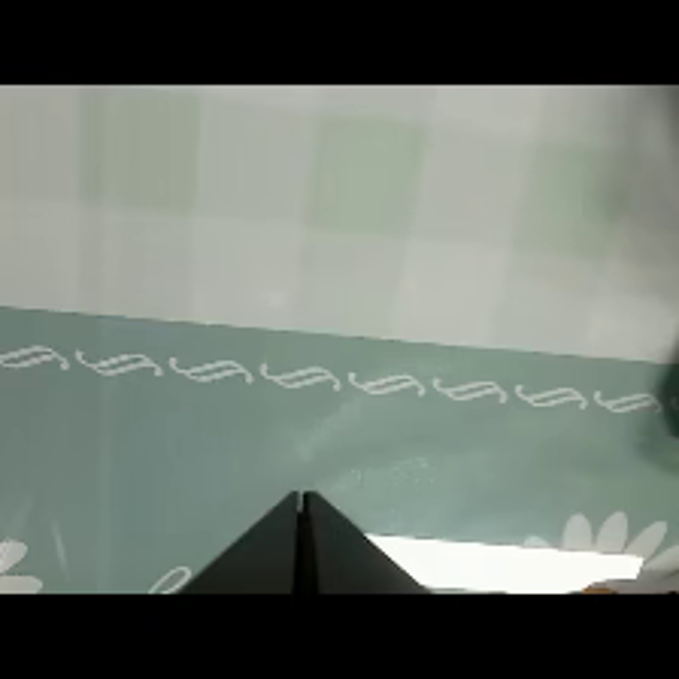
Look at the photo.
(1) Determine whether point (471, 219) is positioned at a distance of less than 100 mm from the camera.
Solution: No
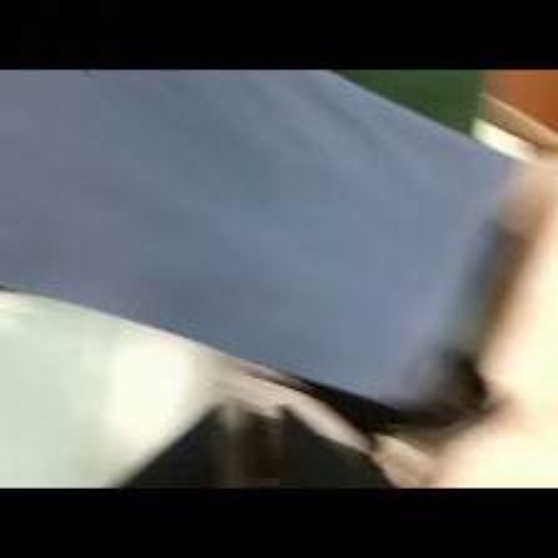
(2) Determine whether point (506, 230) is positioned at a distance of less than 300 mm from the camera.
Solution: No
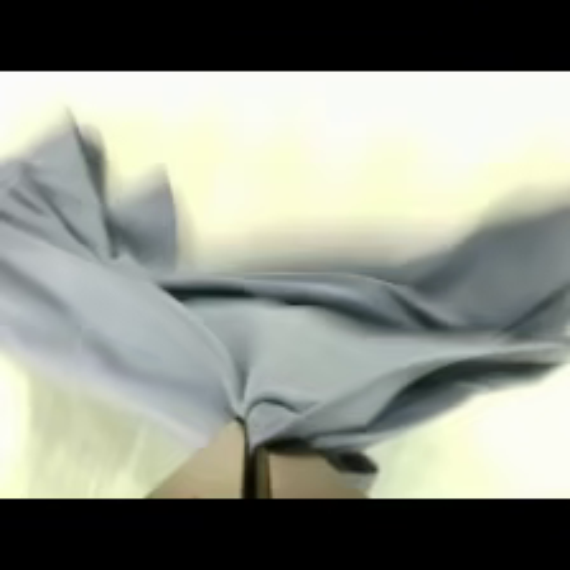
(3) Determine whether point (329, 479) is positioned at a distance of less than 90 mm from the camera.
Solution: No
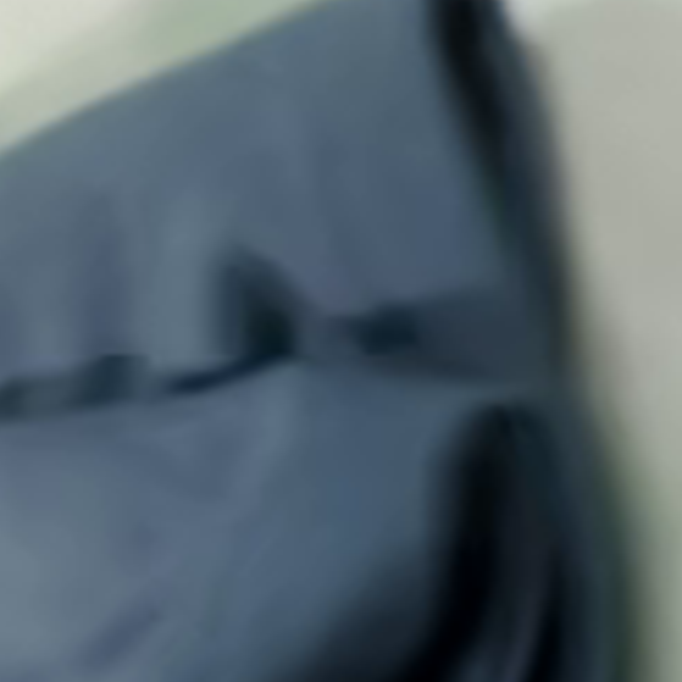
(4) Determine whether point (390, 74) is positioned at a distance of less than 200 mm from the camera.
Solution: Yes
